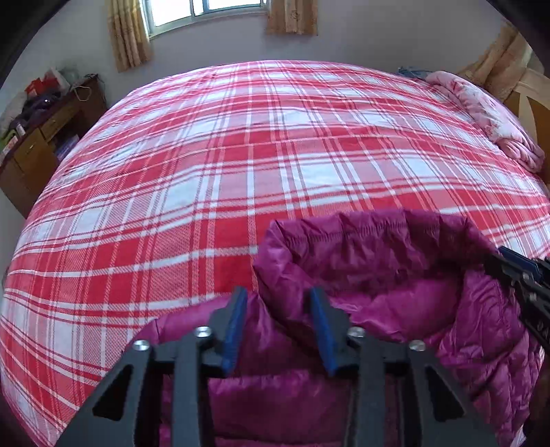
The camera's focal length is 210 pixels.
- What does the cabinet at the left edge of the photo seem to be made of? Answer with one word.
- Wood
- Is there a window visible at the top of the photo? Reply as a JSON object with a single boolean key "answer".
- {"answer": true}
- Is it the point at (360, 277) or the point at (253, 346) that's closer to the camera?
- That would be the point at (253, 346).
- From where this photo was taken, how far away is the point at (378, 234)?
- Estimated at 5.8 inches.
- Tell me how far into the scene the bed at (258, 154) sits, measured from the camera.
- That's 10.1 inches.
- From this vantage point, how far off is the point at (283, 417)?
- 3.5 inches, roughly.
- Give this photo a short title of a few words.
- Gripper over rumpled cloth on bed
